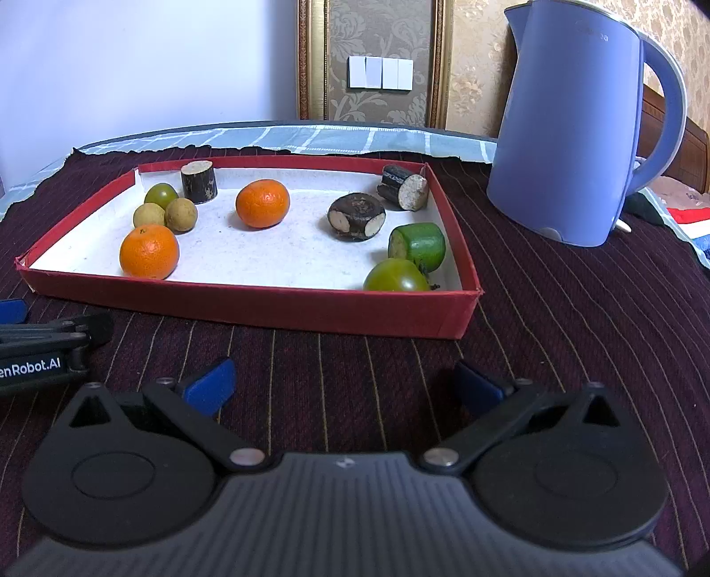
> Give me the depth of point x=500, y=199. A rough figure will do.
30 cm
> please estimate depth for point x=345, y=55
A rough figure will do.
71 cm
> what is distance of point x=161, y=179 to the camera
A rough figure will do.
31 cm
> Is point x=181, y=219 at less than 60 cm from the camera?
Yes
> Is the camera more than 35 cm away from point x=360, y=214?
No
